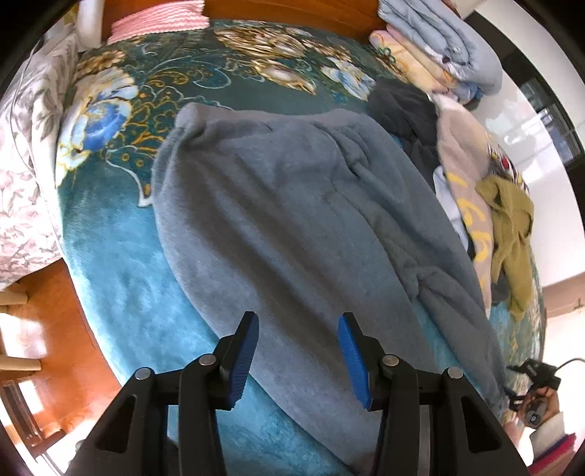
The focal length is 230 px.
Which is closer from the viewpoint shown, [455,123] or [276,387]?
[276,387]

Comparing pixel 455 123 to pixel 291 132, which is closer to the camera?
pixel 291 132

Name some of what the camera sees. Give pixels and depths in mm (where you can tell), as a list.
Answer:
- teal floral blanket [120,270]: 133 mm
- olive knit [512,227]
- grey-blue sweater [293,219]: 188 mm
- beige garment [464,176]: 310 mm

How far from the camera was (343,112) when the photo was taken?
26.7 centimetres

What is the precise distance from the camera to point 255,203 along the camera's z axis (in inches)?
6.73

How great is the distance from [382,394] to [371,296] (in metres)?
0.148

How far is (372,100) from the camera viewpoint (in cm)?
33.6

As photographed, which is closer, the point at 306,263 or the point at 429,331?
the point at 306,263

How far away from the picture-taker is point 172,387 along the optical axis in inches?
2.47

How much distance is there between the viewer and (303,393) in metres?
0.140

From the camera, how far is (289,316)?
6.04 inches

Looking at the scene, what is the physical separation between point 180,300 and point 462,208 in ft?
1.342

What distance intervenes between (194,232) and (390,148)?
251mm

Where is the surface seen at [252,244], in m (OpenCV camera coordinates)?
(-0.031, -0.009, 0.158)

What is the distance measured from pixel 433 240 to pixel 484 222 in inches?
6.70

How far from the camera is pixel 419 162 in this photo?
12.62 inches

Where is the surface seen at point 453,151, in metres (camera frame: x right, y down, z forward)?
(0.286, -0.190, 0.300)

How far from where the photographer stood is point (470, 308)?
0.737 feet
